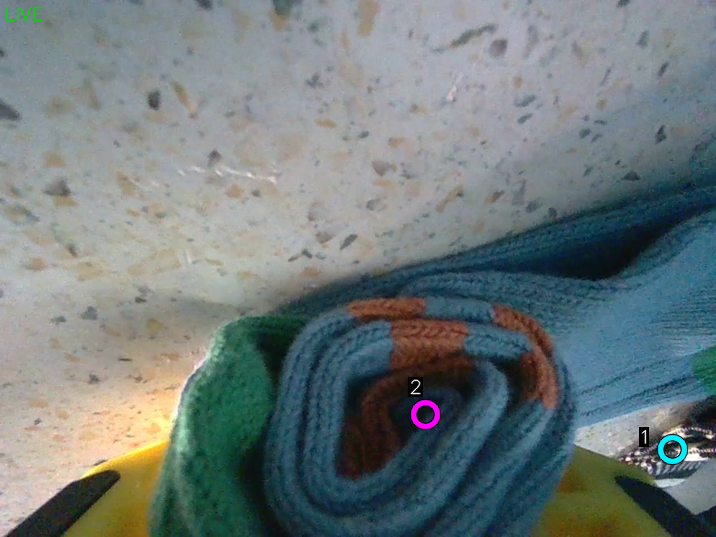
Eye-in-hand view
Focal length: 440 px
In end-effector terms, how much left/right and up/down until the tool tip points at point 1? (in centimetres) 13.8 cm right and 8.6 cm down
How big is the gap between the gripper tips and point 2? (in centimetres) about 3.1 cm
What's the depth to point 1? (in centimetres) about 19.2 cm
